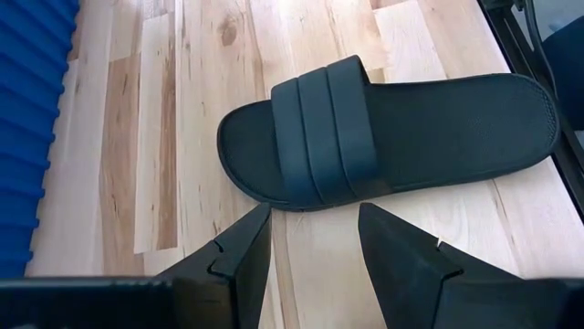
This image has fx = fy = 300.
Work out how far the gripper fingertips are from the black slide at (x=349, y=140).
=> 105 mm.
